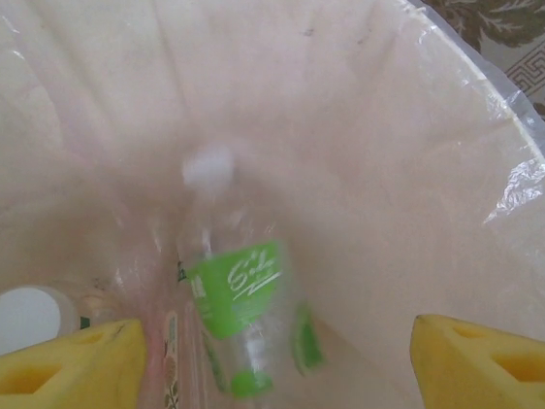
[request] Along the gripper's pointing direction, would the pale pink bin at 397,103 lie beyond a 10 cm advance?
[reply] no
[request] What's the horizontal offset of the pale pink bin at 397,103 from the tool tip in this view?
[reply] 46 mm right
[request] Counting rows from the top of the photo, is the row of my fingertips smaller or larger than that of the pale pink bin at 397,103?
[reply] larger
